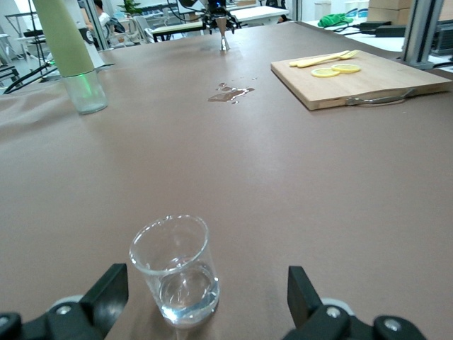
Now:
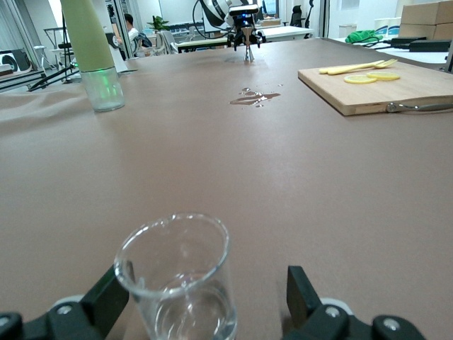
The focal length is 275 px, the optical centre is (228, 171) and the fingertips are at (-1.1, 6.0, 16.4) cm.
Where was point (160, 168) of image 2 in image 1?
[149, 170]
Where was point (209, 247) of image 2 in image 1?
[195, 237]
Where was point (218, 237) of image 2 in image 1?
[200, 230]
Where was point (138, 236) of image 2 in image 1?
[143, 234]
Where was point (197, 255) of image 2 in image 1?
[187, 243]
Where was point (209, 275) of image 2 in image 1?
[196, 257]
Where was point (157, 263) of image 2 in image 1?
[158, 252]
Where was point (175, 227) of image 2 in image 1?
[169, 225]
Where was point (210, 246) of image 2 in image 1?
[195, 237]
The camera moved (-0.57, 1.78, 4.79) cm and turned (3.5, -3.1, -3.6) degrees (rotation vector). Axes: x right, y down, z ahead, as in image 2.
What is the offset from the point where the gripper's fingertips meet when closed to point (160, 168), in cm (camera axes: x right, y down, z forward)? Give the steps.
In image 1: (149, 170)
Lens distortion: small
Without the rotation = (149, 170) rotated by (-3.5, 3.1, 3.6) degrees = (164, 182)
Shift in y = 182 − 168 = 14 px
Pixels from centre = 182 − 171 = 11 px
Depth = (focal length × move down − pixels from centre × move ahead) ÷ shift = (275 × 1.78 − 11 × 4.79) ÷ 14 = (489.5 − 52.69) ÷ 14 = 436.81 ÷ 14 = 31.2 cm
Right of the camera = (x − centre x) × depth ÷ focal length = (160 − 228) × 31.2 ÷ 275 = -7.7 cm
Down from the camera = (y − centre y) × depth ÷ focal length = (168 − 171) × 31.2 ÷ 275 = -0.3 cm
From the fingertips = (right, down, depth) − fingertips = (-7.7, -0.3, 31.2) − (-1.1, 6.0, 16.4) = (-6.6, -6.3, 14.8) cm
Between the fingers? no
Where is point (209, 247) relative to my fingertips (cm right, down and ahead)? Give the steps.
In image 1: (195, 237)
Lens distortion: small
Without the rotation = (195, 237) rotated by (-3.5, 3.1, 3.6) degrees = (205, 253)
Shift in y = 253 − 247 = 6 px, too small to triangulate
Depth ≈ 17.5 cm
Right of the camera = (x − centre x) × depth ÷ focal length = (209 − 228) × 17.5 ÷ 275 = -1.2 cm
Down from the camera = (y − centre y) × depth ÷ focal length = (247 − 171) × 17.5 ÷ 275 = 4.8 cm
From the fingertips = (right, down, depth) − fingertips = (-1.2, 4.8, 17.5) − (-1.1, 6.0, 16.4) = (-0.1, -1.2, 1.1) cm
Between the fingers? maybe
